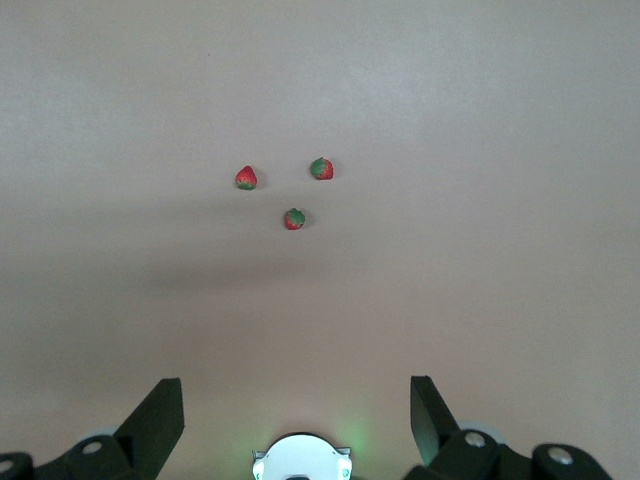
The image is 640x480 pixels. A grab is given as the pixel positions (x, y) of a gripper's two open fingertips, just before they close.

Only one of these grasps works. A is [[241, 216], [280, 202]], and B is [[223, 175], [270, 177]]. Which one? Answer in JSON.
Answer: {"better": "B", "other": "misses"}

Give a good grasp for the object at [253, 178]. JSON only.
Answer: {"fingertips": [[225, 183], [266, 171]]}

